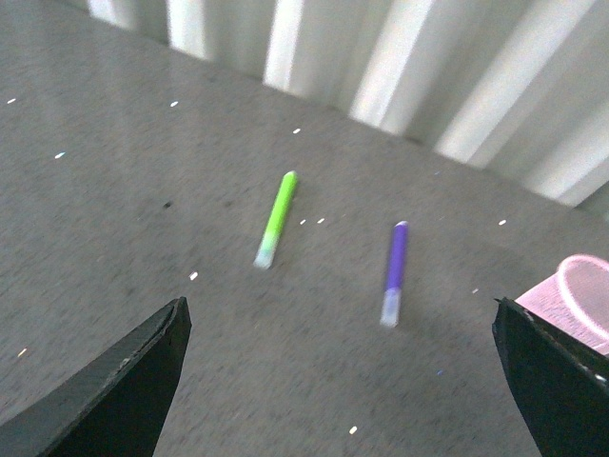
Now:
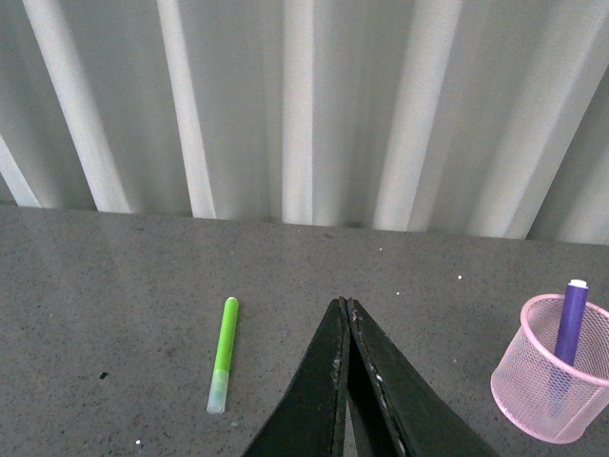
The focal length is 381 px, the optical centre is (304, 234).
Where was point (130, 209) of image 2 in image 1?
[204, 56]
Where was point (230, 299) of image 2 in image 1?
[291, 174]
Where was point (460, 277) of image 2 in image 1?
[502, 222]
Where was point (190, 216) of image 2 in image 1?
[261, 82]
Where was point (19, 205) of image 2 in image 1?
[92, 15]
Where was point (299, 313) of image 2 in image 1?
[348, 206]
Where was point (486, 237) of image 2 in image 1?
[539, 195]
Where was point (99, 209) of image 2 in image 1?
[174, 45]
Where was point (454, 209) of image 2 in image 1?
[520, 157]
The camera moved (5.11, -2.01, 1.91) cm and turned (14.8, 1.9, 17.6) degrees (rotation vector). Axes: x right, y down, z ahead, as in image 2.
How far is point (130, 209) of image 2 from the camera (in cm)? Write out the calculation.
Same point in image 1: (204, 56)
Lens distortion: small
With the camera's turn undone = (204, 56) rotated by (-14.8, -1.9, -17.6) degrees = (166, 199)
Shift in x = 166 - 130 = 36 px
Pixels from centre = 166 - 304 = -138 px
Depth = (focal length * move right - pixels from centre * move ahead) / shift = (381 * 5.11 - (-138) * 1.91) / 36 = (1946.91 - (-263.58)) / 36 = 2210.49 / 36 = 61.4 cm
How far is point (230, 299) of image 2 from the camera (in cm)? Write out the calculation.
Same point in image 1: (291, 174)
Lens distortion: small
With the camera's turn undone = (291, 174) rotated by (-14.8, -1.9, -17.6) degrees = (276, 280)
Shift in x = 276 - 230 = 46 px
Pixels from centre = 276 - 304 = -28 px
Depth = (focal length * move right - pixels from centre * move ahead) / shift = (381 * 5.11 - (-28) * 1.91) / 46 = (1946.91 - (-53.48)) / 46 = 2000.39 / 46 = 43.5 cm
